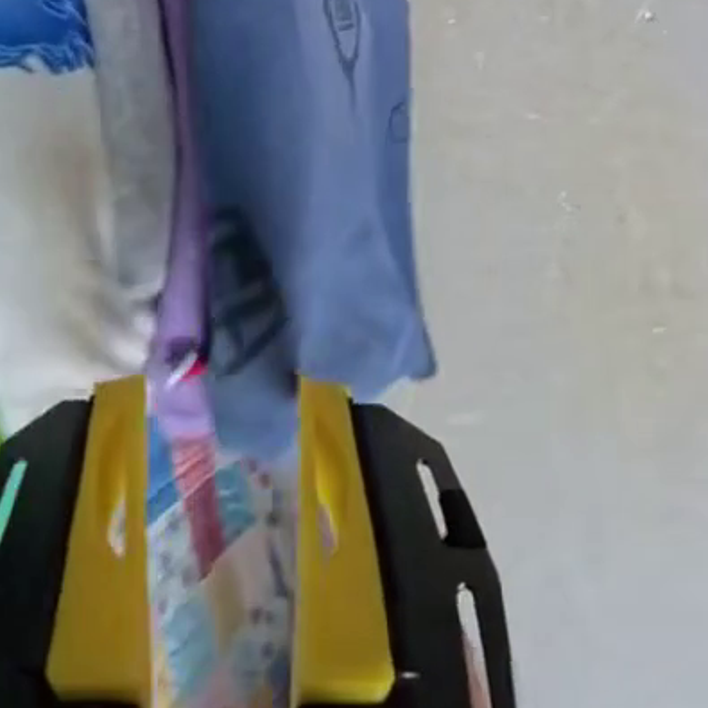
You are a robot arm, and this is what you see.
**Question:** What distance separates point 131,76 from the camera (centimeters)? Digits only.
**Answer:** 18.8

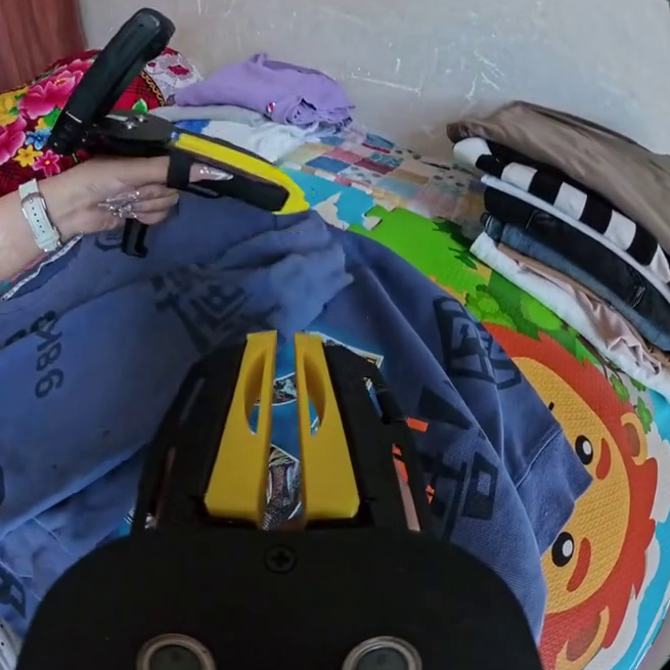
**Question:** What distance separates point 522,316 from the camera (centimeters)? Digits only.
**Answer:** 33.5

